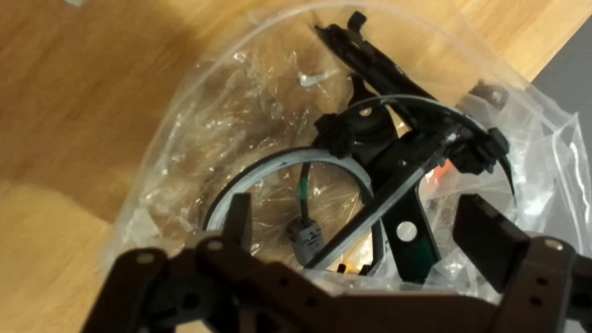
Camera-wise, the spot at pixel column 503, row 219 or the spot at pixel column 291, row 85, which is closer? The spot at pixel column 503, row 219.
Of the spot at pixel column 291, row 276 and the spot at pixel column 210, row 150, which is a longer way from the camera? The spot at pixel column 210, row 150.
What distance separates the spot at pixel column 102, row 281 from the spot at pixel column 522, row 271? 175 mm.
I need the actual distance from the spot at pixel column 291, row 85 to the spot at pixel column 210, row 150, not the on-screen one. 52 mm.
